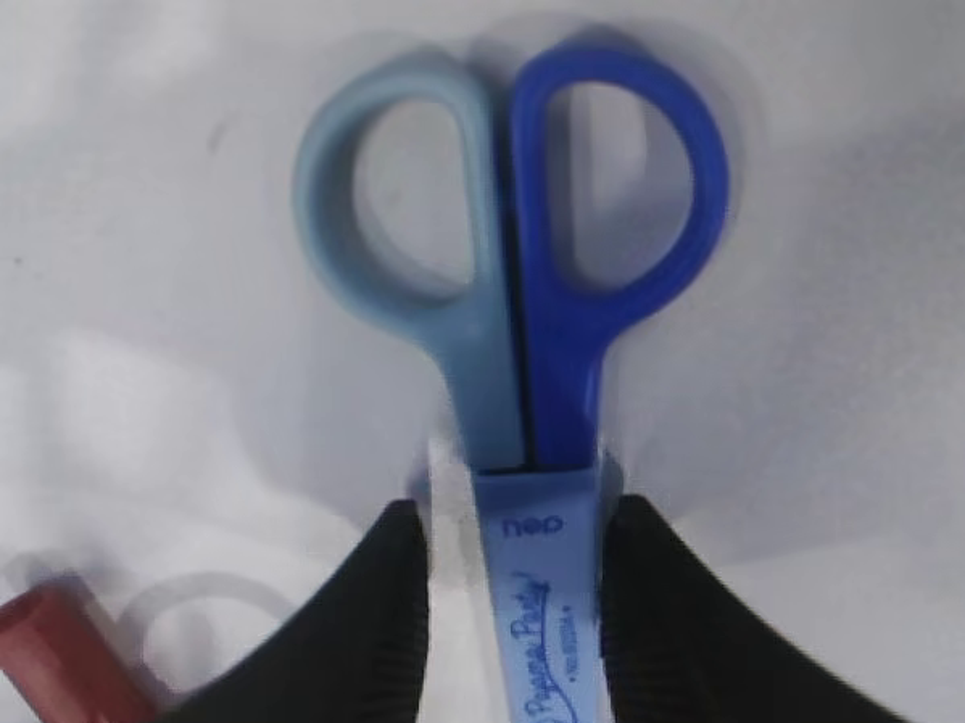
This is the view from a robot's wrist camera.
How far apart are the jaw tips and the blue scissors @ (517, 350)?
about 0.030 metres
